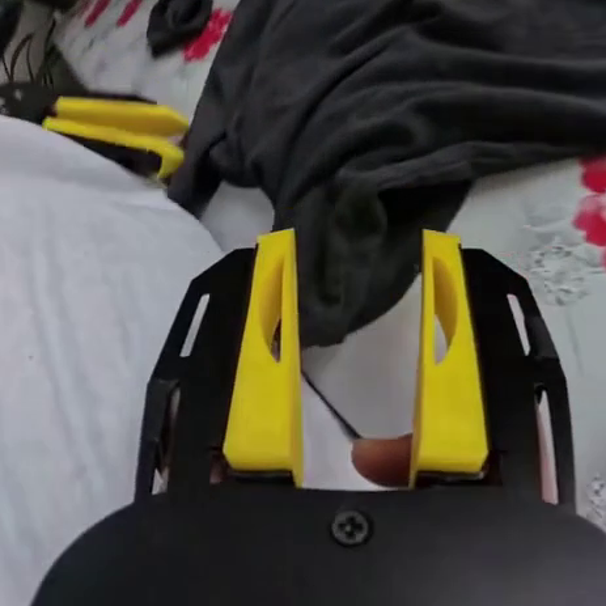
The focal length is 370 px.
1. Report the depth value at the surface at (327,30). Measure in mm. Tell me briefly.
194 mm, roughly.
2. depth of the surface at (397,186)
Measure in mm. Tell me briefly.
Looks like 165 mm.
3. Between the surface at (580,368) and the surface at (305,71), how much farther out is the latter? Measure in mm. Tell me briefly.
About 65 mm further away.
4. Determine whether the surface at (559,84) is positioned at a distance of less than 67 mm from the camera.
no
